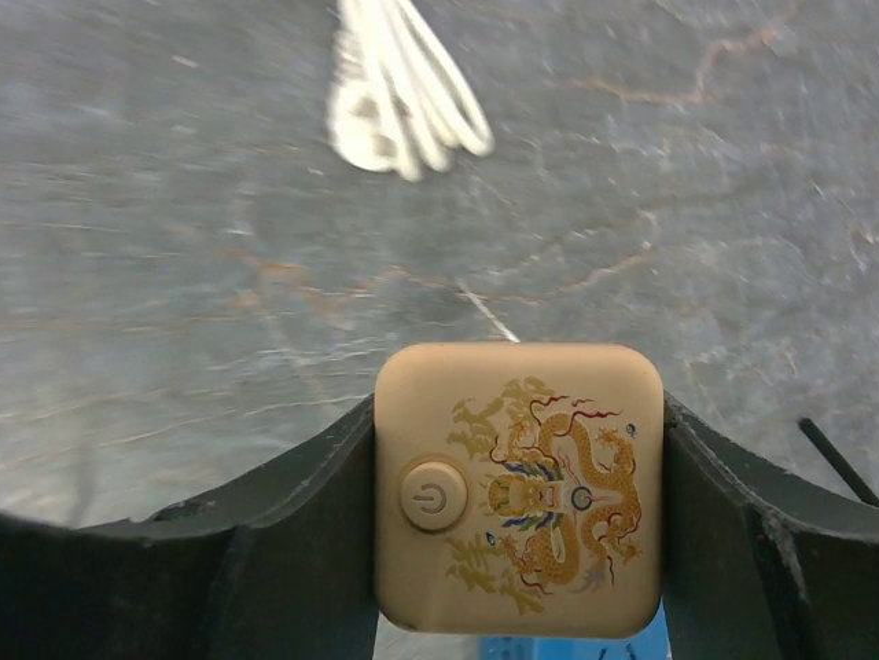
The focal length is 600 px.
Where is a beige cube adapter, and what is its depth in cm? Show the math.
Location: (517, 543)
Opposite edges: (377, 490), (659, 490)
Apparent size = 659 - 377 = 282 px
Real size ≈ 5.4 cm
Distance from the camera = focal length × real size / apparent size = 600 × 5.4 / 282 = 11.5 cm
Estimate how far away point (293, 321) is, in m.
0.24
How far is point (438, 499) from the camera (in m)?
0.11
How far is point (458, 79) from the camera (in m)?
0.27
